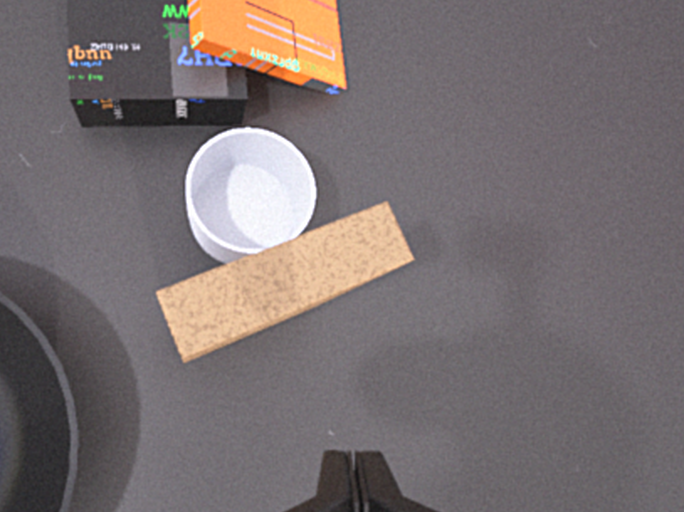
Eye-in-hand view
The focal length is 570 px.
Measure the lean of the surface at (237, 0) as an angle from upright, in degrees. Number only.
60
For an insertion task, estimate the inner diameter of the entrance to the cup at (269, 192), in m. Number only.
0.06
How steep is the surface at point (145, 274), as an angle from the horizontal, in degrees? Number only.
0
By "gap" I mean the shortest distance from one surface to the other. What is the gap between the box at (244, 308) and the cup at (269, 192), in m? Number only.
0.01
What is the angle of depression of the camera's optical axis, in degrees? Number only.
71
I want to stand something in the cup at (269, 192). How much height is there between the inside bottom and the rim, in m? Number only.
0.04
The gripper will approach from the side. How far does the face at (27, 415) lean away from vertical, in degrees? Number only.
52
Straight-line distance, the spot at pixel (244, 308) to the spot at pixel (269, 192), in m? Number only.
0.16
